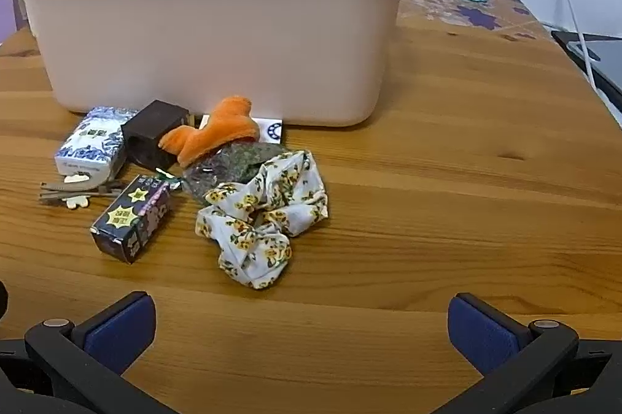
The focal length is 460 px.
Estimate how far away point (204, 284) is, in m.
0.244
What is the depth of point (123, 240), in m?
0.237
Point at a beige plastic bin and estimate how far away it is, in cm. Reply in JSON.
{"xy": [213, 35], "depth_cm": 29.2}
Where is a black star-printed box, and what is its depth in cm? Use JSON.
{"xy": [132, 217], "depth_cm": 24.7}
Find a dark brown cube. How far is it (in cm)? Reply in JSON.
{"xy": [155, 131], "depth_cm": 29.2}
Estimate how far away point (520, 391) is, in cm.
6.5
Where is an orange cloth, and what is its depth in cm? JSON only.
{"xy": [213, 131], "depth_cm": 28.0}
